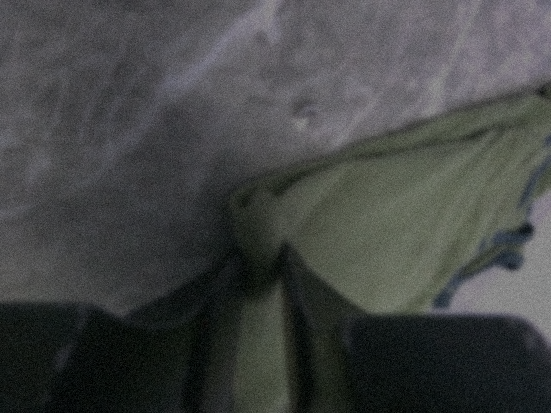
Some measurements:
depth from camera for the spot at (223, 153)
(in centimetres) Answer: 12
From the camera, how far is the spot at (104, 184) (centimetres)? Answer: 10
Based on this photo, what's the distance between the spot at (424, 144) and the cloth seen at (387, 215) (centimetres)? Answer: 4
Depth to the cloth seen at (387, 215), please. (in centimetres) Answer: 19
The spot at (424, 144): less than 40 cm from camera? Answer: Yes.
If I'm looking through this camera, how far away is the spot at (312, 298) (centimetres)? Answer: 8
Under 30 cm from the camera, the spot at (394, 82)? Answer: Yes.
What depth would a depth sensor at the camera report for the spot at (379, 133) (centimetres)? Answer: 16
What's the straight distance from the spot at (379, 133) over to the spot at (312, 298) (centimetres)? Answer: 11
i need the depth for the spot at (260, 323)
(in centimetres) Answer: 17
